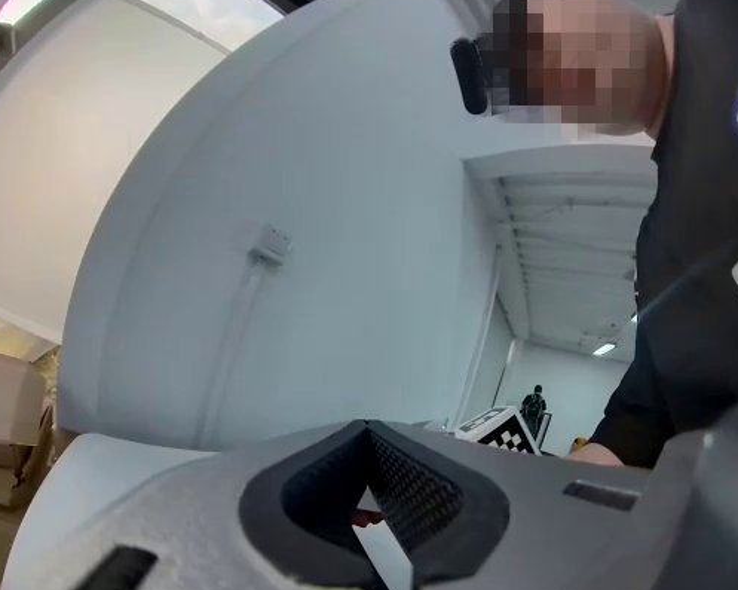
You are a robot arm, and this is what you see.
Quick check: how far is the surface at (498, 338) from the surface at (444, 317)?
[A] 385 millimeters
[B] 738 millimeters
[C] 1417 millimeters
[D] 2721 millimeters
D
How do the surface at (220, 286) and the surface at (444, 317) compare, which is closer to the camera?
[A] the surface at (220, 286)
[B] the surface at (444, 317)
A
Who is nearer to the camera, the surface at (370, 347) or the surface at (505, 329)?
[A] the surface at (370, 347)
[B] the surface at (505, 329)
A
I'd like the distance from the camera to the surface at (366, 367).
[A] 1287 millimeters
[B] 804 millimeters
B
